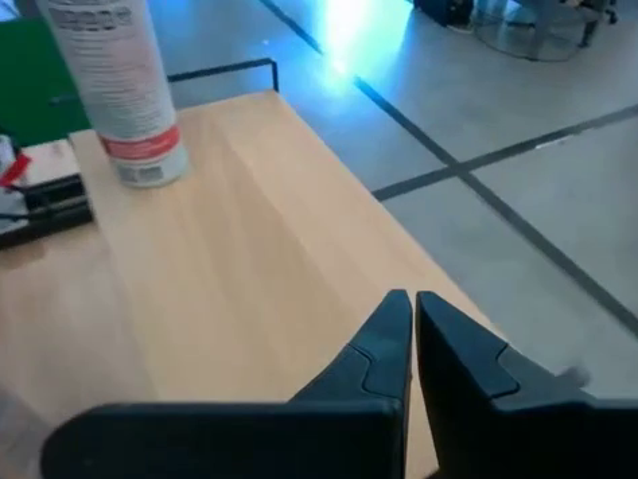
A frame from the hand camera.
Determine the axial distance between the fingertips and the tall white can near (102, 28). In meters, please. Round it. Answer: That'd be 0.20 m.
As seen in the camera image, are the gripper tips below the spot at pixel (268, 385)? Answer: No.
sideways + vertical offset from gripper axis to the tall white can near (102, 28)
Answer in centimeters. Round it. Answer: The gripper should go 18 cm to the left and 8 cm up.
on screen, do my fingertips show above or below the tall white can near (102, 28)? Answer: In the photo, the fingertips are below the tall white can near (102, 28).
